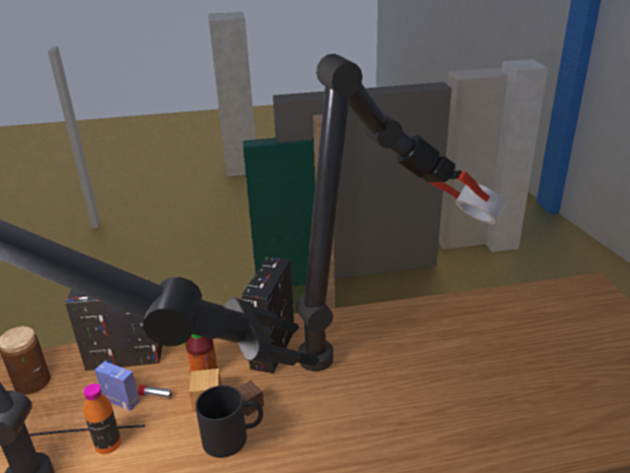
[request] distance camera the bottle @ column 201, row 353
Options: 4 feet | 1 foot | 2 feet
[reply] 4 feet
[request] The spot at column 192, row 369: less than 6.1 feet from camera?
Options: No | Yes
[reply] Yes
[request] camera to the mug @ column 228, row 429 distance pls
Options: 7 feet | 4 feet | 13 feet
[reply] 4 feet
